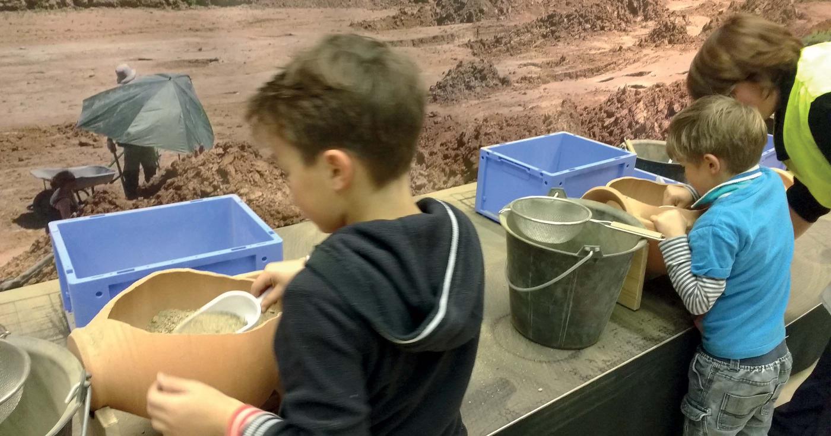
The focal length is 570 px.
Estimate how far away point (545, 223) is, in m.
1.348
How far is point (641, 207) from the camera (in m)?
1.550
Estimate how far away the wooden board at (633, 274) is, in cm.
148.8
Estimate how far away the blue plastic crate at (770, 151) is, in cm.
237.5
